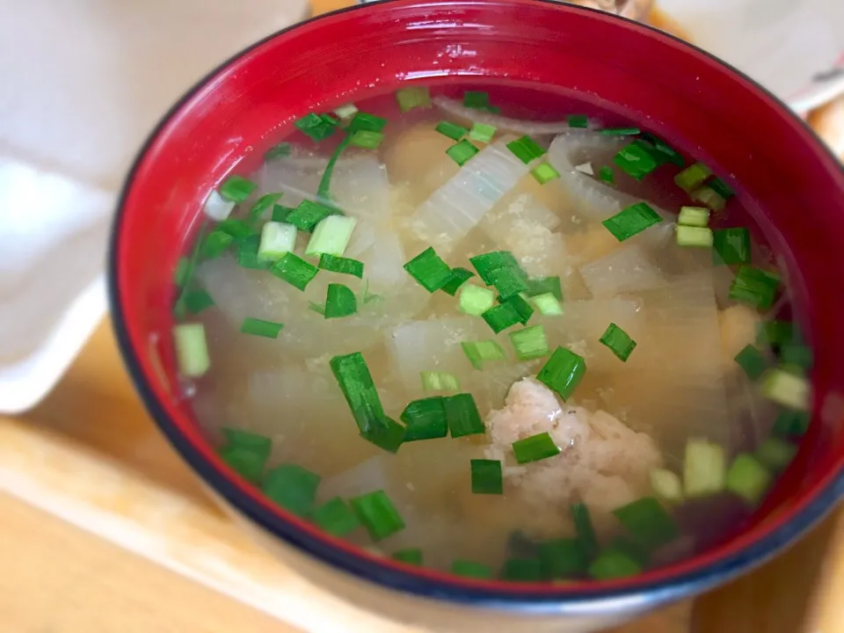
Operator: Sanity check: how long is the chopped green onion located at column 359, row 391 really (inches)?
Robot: Around 0.5 inches
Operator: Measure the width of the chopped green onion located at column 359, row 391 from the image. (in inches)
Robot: Around 0.2 inches
